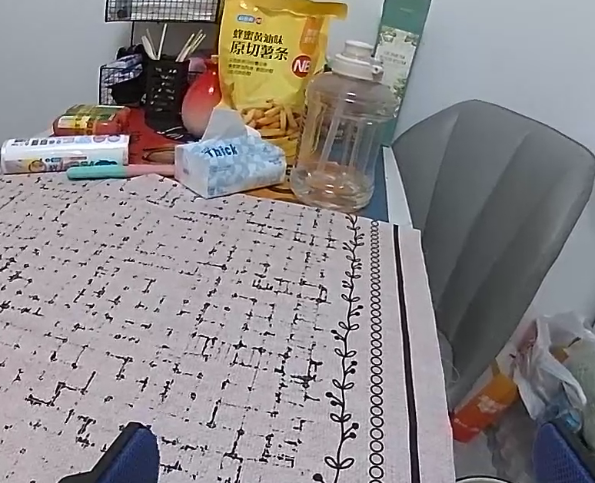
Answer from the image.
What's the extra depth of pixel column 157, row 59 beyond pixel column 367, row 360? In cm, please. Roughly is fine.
49 cm
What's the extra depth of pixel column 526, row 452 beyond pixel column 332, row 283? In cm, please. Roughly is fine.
52 cm
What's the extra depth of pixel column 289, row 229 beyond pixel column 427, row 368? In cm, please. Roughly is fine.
19 cm
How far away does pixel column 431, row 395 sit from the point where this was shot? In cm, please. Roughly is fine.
37 cm
